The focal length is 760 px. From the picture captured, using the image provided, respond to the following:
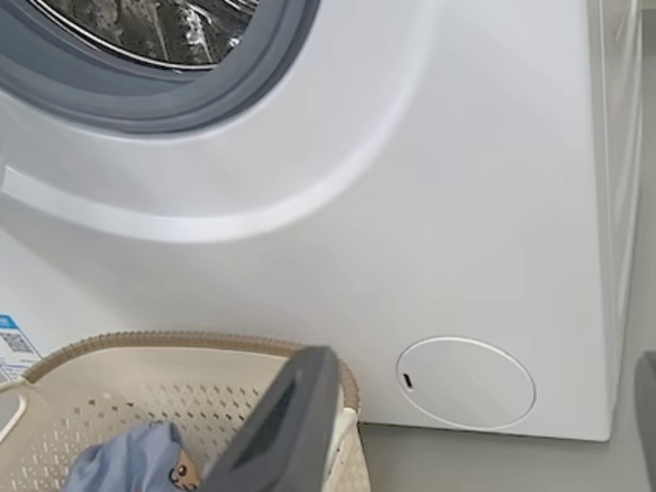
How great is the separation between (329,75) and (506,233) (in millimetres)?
138

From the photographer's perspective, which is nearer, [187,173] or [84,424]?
[187,173]

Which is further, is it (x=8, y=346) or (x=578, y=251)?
(x=8, y=346)

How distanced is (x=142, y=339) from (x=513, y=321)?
297 millimetres

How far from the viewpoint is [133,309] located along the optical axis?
2.076 feet

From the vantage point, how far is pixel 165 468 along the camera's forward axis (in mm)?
588

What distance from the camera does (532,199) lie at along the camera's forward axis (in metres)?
0.421

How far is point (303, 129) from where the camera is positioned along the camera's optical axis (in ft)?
1.562

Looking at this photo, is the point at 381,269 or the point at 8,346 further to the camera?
the point at 8,346

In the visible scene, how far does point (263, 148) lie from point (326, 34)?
100 mm

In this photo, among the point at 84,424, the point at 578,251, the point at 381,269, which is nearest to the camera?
the point at 578,251

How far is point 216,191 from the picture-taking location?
0.539 m

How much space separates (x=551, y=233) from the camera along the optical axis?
43.0 cm

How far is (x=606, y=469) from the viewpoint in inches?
21.43

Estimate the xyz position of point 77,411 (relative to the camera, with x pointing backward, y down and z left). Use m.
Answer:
(-0.636, 0.130, 0.193)

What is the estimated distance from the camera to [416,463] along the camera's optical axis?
0.602 meters

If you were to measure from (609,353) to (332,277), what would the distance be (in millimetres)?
194

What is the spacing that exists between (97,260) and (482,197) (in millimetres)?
314

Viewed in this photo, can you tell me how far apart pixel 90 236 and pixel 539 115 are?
35.1 centimetres

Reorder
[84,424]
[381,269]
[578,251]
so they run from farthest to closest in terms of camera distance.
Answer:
1. [84,424]
2. [381,269]
3. [578,251]

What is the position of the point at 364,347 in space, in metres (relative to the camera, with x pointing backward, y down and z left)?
(-0.563, 0.075, -0.027)

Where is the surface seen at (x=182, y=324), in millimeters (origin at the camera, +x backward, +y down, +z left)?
(-625, 62, 112)

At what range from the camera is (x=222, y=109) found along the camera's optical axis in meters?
0.492
